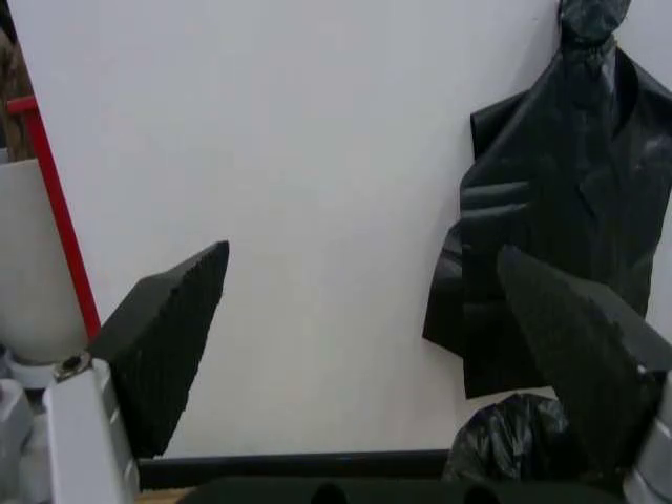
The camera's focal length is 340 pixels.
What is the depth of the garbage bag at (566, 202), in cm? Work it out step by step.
Real span ~ 26.8 cm
Edges: (462, 181), (662, 222)
Apparent span = sqrt((662 - 462)**2 + (222 - 181)**2) = 204 px
Depth = focal length * real span / apparent span = 340 * 26.8 / 204 = 44.7 cm
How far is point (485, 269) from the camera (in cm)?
44.4
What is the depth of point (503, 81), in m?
0.42
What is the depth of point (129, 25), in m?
0.45
